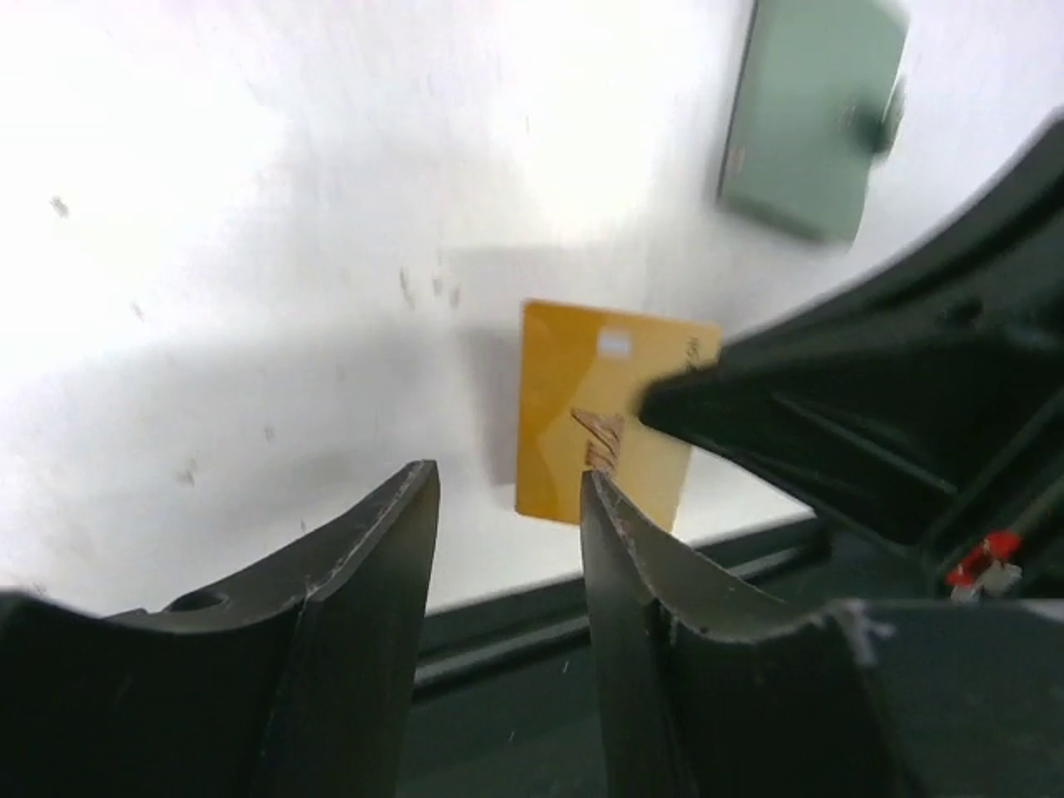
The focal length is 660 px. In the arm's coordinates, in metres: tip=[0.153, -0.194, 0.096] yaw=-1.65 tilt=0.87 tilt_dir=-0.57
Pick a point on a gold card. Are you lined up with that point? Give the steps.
Gold card: at (589, 361)
Where the gripper would land, going straight down: (395, 424)
Gap right in the picture ≈ 0.036 m
Gap up in the picture ≈ 0.025 m
Picture right, in the arm's axes = (cos(yaw), sin(yaw)) = (cos(-1.65), sin(-1.65)) = (-0.079, -0.997)
Picture up, in the arm's axes = (-sin(yaw), cos(yaw)) = (0.997, -0.079)
Move = gap right × picture right + gap up × picture up = 0.036 × (-0.079, -0.997) + 0.025 × (0.997, -0.079) = (0.022, -0.038) m
Goal = tip + move = (0.153, -0.194) + (0.022, -0.038) = (0.175, -0.232) m
Length of the move = √(0.022² + (-0.038)²) = 0.044 m
Lined up (within 0.02 m)? 0.044 ≥ 0.02, so no
